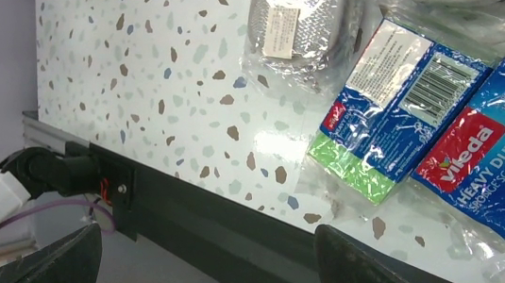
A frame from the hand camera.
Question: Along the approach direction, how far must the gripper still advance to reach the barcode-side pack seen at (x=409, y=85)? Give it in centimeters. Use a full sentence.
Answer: Along where the gripper points, the separation between its tips and the barcode-side pack seen at (x=409, y=85) is 12.9 cm.

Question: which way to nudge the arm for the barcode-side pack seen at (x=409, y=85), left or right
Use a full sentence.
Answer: The side of the gripper that the barcode-side pack seen at (x=409, y=85) is on is the right.

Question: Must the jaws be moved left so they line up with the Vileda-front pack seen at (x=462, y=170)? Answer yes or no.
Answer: No

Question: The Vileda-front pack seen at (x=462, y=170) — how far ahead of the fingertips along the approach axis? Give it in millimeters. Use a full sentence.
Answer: The forward offset of the Vileda-front pack seen at (x=462, y=170) from the gripper's fingertips along the tool axis is 77 mm.

